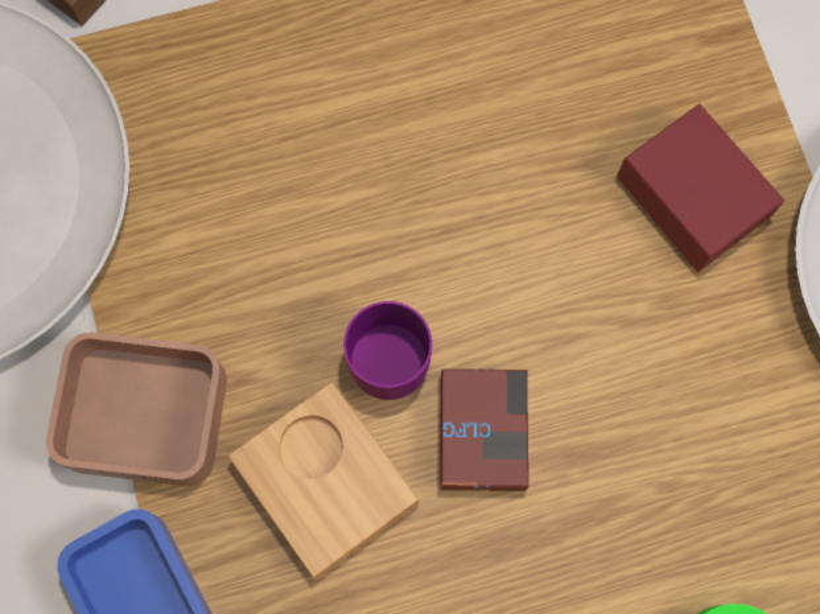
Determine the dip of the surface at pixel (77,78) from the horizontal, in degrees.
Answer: 22
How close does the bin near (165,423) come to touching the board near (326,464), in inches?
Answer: 0.4
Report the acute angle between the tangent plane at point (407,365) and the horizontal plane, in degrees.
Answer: 0
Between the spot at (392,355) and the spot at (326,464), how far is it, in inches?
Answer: 2.6
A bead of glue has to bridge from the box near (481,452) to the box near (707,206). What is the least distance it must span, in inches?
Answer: 4.2
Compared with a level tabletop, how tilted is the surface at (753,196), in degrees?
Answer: 0
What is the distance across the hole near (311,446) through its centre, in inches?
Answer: 1.2
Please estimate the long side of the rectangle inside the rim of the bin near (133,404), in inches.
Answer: 2.8
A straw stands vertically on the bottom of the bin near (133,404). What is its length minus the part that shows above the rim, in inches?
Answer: 0.9
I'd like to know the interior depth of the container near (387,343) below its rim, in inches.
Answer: 1.5
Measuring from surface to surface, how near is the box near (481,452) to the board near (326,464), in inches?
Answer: 0.5
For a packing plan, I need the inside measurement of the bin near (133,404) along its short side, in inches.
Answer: 2.4
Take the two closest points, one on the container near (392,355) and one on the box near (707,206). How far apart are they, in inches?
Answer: 5.4
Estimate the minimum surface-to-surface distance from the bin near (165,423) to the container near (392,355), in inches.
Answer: 2.4
